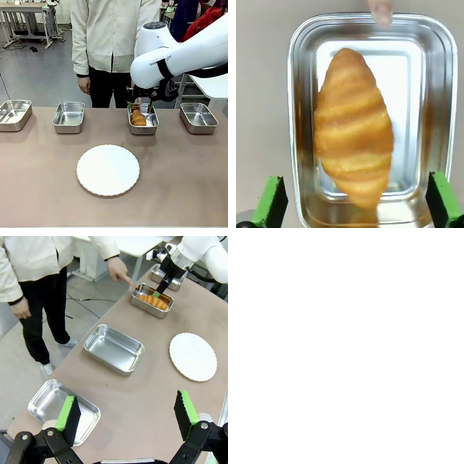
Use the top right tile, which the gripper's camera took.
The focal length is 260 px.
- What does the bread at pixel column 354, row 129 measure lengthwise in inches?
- 5.1 inches.
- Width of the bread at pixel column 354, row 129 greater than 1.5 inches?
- Yes.
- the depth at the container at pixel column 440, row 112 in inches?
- 8.3 inches.
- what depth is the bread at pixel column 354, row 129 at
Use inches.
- 7.8 inches.
